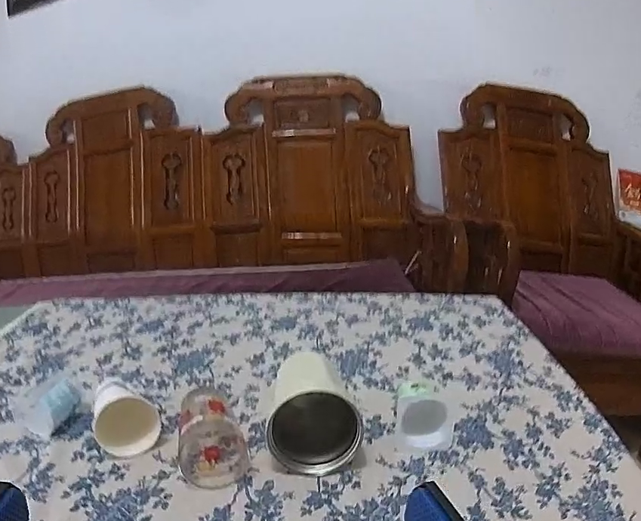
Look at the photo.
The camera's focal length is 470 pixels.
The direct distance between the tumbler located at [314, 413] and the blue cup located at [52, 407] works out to 0.30 metres.
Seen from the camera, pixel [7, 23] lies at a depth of 1.46 metres.
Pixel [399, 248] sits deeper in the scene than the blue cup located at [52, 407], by 1.10 metres.
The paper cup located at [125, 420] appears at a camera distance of 0.42 metres.
